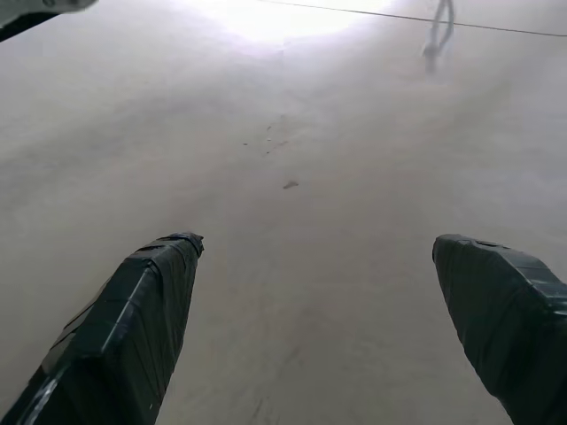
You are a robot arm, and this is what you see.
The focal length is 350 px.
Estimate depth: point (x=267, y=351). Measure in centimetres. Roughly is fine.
13 cm.
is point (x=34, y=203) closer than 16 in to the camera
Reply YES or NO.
YES.
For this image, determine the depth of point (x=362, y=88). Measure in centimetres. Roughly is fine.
24 cm.
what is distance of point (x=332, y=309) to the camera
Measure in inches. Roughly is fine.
5 in.
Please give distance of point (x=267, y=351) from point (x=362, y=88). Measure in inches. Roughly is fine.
7 in.
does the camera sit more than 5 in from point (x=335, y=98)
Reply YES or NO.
YES.
